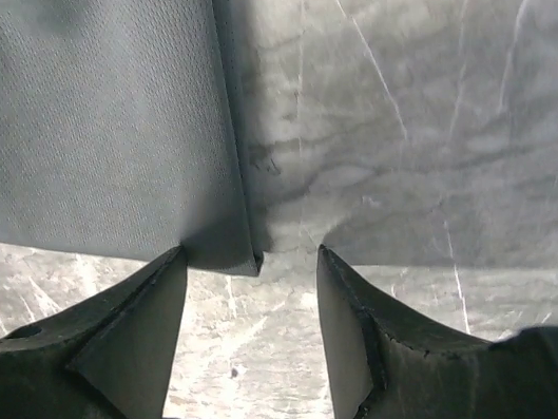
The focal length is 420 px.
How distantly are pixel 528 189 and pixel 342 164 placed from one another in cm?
5.2

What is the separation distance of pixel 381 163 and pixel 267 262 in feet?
0.207

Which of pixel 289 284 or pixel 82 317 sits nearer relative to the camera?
pixel 82 317

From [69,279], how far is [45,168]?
3.14 inches

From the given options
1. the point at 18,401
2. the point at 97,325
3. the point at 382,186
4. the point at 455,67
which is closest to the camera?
the point at 18,401

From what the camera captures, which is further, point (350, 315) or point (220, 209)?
point (220, 209)

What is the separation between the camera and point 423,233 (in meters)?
0.135

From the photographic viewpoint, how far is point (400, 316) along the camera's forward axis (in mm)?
87

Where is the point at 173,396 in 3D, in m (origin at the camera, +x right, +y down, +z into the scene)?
(-0.069, 0.122, 0.269)

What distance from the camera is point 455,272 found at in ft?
0.469

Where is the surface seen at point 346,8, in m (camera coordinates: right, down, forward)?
(0.016, -0.048, 0.098)

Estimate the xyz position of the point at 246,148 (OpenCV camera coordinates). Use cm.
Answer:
(-1.0, -1.9, 13.1)

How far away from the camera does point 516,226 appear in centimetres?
12.6

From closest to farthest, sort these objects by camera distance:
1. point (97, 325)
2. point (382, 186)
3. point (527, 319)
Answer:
point (97, 325) < point (382, 186) < point (527, 319)

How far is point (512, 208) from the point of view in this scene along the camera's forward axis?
0.122m

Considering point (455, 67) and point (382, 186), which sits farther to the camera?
point (382, 186)

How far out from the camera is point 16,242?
186 mm

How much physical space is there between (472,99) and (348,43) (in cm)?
3.4

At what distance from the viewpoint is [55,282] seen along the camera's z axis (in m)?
0.213

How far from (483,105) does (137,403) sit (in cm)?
11.0

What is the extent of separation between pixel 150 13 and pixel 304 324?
13.5cm

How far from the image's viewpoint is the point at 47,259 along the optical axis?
0.200 metres

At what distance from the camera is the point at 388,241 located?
0.463ft
